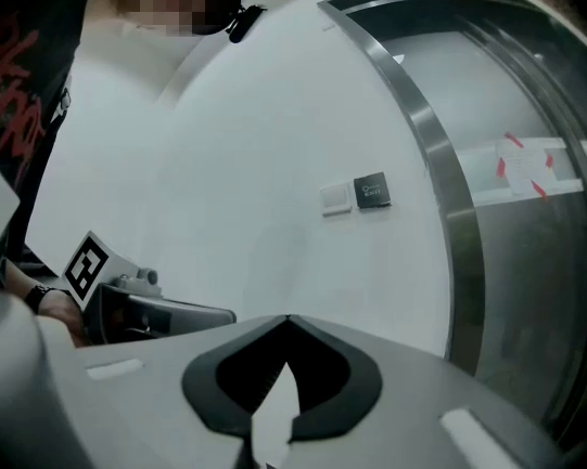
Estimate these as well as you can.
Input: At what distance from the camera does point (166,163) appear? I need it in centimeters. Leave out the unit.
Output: 105.2
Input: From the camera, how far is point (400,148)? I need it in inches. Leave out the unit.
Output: 14.4
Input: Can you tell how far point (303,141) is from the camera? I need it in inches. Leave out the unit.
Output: 20.7
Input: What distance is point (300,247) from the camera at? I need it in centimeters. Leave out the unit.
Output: 48.9
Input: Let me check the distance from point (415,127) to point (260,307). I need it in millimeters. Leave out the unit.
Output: 707
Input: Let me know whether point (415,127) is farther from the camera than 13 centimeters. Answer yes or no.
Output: yes
